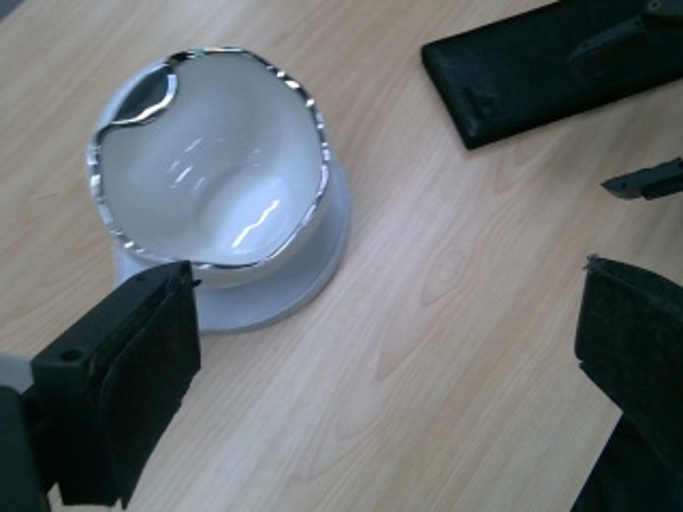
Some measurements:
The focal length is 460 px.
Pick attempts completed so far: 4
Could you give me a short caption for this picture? A white bowl with a shiny silver rim sits on a wood-grain table between dark gripper jaws.
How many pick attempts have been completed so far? So far, 4 pick attempts have been completed.
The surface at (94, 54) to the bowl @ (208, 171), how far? around 0.188 m
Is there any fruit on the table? No, none in view.
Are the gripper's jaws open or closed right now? They are open.
